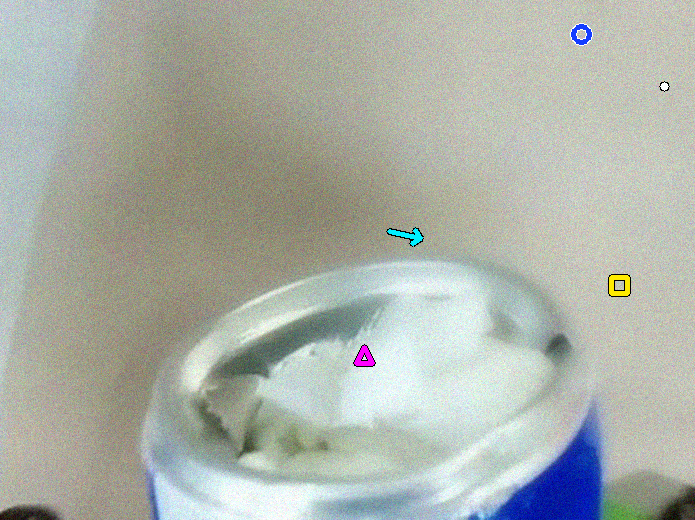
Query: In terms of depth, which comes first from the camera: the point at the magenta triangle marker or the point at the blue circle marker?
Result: the point at the magenta triangle marker
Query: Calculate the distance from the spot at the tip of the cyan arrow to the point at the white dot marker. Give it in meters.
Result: 0.085m
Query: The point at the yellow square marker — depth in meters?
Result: 0.237m
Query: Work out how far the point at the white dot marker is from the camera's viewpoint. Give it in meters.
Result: 0.220m
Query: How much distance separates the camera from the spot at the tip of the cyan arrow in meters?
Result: 0.226m
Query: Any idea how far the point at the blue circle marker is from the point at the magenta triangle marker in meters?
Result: 0.148m
